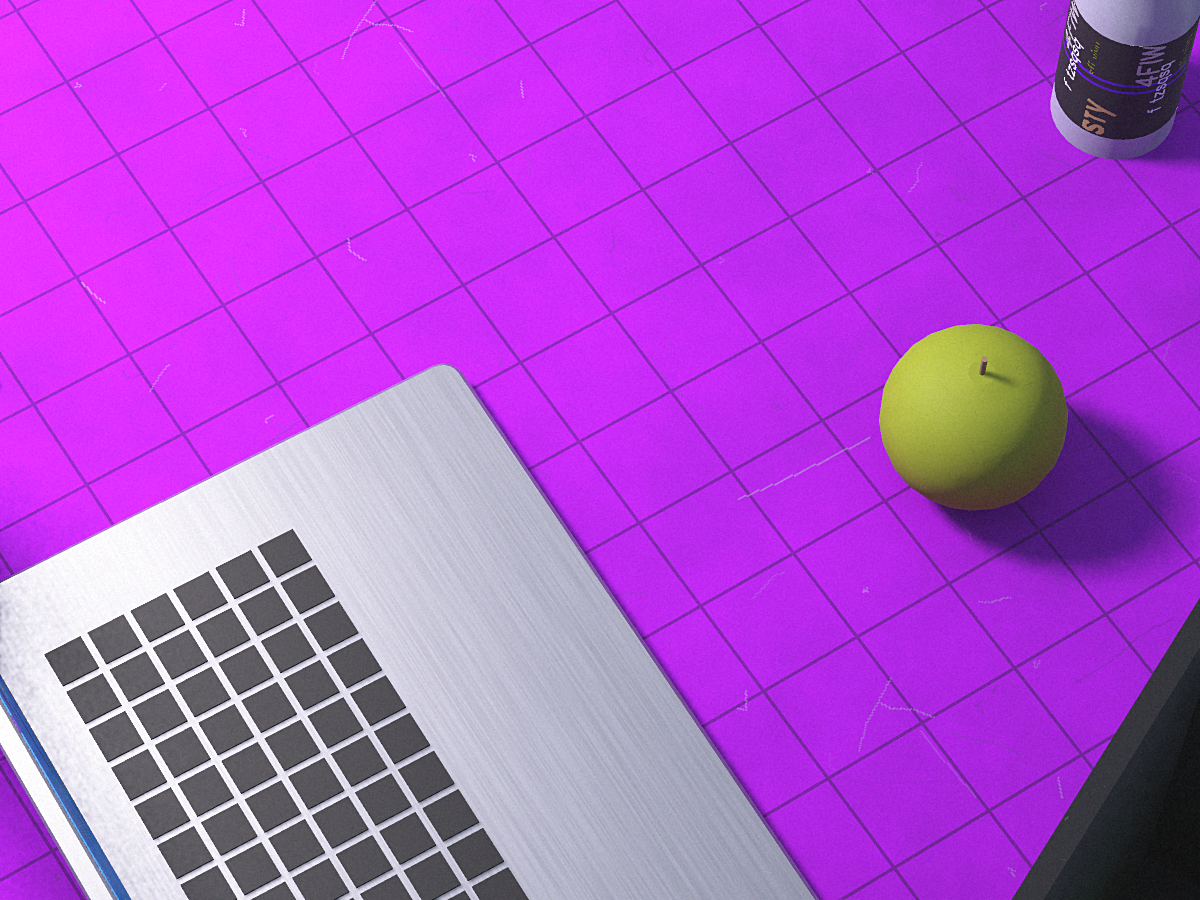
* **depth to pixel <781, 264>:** 1.6 m.
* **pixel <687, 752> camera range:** 1.5 m.
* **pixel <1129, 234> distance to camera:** 1.6 m.
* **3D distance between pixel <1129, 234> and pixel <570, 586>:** 0.3 m.
